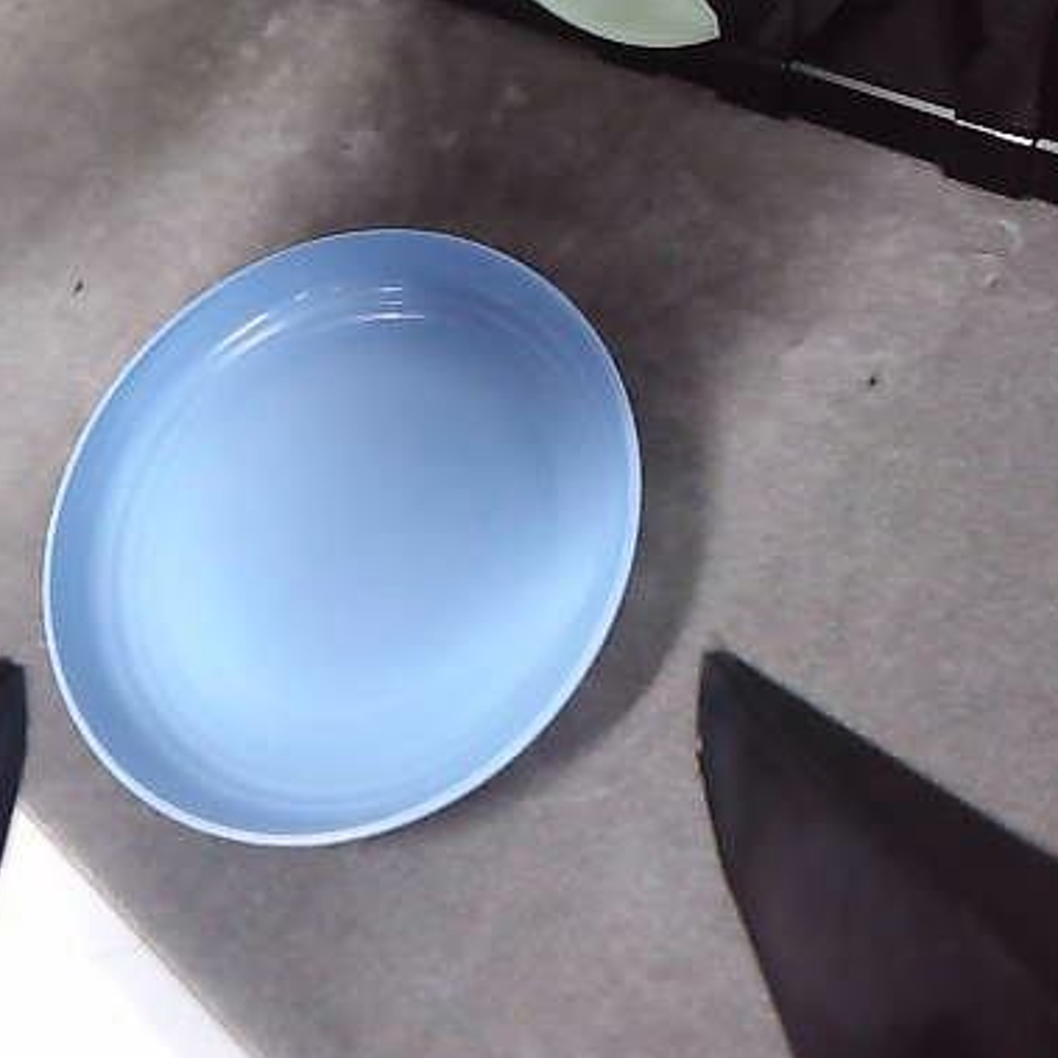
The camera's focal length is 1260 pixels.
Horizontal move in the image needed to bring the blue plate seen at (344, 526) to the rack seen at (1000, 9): right.
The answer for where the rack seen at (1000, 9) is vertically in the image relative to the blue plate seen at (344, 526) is up.
